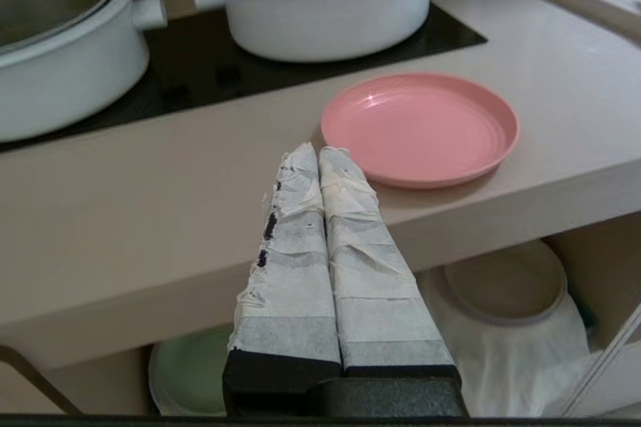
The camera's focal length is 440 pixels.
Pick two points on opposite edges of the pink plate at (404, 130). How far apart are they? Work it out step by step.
Actual size ≈ 19.6 cm
Edges: (322, 130), (518, 130)
Size in pixels = 518 - 322 = 196 px
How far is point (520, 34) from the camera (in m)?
0.634
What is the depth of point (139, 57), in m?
0.636
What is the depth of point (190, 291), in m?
0.394
